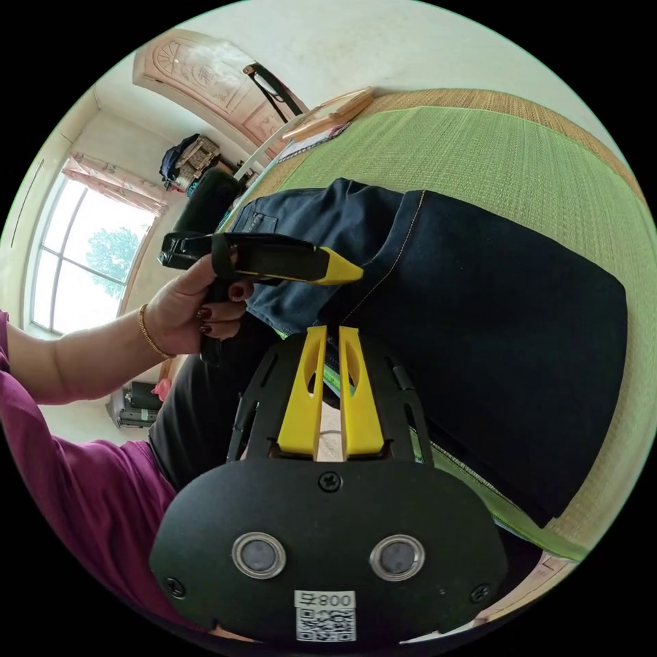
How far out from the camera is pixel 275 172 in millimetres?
692

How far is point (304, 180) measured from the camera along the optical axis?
19.84 inches

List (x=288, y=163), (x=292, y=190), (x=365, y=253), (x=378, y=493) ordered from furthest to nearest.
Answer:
(x=288, y=163) > (x=292, y=190) > (x=365, y=253) > (x=378, y=493)

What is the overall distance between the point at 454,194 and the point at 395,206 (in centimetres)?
10.8

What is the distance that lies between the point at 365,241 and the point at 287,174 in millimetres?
643

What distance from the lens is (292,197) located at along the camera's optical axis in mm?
427

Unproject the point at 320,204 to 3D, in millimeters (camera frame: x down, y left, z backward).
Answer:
(-283, 24, -362)

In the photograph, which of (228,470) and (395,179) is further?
(395,179)

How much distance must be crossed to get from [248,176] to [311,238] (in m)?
2.588

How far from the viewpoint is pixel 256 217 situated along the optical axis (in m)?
0.509

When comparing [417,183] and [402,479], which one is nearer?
[402,479]

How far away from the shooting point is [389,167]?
32.2 cm

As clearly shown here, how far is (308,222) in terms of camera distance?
369 mm

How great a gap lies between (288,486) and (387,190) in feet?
1.315

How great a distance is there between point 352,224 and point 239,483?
343 mm

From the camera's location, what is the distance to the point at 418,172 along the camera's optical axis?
277mm

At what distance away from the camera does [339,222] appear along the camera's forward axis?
1.054 ft

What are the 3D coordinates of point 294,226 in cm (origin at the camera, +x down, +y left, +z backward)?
(-24.8, 8.4, -39.2)

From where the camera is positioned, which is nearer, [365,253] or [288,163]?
[365,253]

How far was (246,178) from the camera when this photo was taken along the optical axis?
1847mm

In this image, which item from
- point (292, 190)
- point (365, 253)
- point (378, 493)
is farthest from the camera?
point (292, 190)

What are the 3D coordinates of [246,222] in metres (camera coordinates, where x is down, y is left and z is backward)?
(-0.376, 0.286, -0.542)
